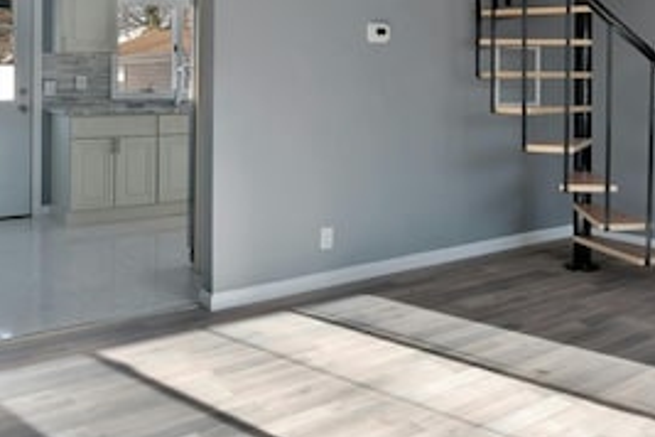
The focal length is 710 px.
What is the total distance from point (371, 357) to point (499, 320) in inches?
30.6

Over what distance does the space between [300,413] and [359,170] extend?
187cm

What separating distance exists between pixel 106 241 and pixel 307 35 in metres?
2.46

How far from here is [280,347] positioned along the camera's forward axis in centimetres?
331

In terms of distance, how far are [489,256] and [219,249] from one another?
1887 millimetres

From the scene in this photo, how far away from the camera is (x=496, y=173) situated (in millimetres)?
4850

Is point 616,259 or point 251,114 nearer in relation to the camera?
point 251,114

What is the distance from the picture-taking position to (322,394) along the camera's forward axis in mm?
2815

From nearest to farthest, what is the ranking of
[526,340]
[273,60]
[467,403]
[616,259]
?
[467,403], [526,340], [273,60], [616,259]

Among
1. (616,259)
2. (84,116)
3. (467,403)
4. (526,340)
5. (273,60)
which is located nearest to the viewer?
(467,403)

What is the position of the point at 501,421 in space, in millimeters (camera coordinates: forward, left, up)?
(2511, -608, -681)

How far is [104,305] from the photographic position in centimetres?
400

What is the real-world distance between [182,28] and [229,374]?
476 centimetres

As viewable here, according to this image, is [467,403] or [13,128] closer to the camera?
[467,403]

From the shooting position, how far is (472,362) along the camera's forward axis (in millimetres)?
3038

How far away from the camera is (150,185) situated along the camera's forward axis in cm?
638

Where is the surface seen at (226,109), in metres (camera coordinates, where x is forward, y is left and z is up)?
(3.76, 0.50, 0.58)

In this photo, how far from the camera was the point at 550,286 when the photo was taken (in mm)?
4080

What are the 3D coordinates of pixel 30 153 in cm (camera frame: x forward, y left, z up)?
(652, 249, 60)

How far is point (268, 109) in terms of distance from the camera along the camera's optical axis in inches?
153

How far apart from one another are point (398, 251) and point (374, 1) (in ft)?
5.07

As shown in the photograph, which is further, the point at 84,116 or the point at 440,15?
the point at 84,116

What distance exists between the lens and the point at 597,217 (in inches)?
162
